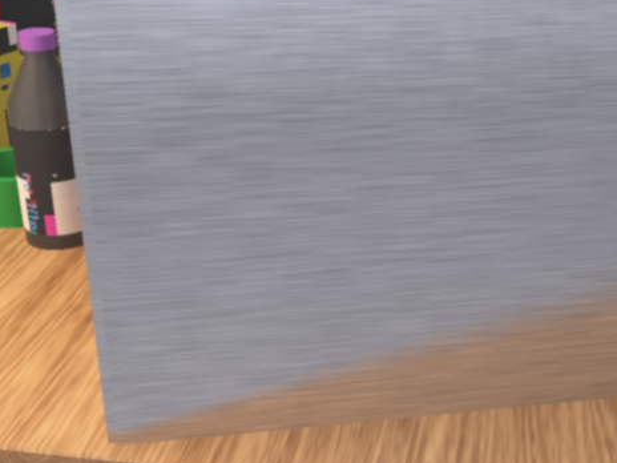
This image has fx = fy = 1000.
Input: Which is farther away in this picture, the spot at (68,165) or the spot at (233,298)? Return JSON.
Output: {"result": "spot at (68,165)"}
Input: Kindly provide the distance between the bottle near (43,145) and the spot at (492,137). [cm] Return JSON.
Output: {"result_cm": 44.2}
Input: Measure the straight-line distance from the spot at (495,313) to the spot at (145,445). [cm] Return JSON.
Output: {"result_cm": 24.5}
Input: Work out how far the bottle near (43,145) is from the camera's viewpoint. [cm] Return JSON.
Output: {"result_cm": 88.2}
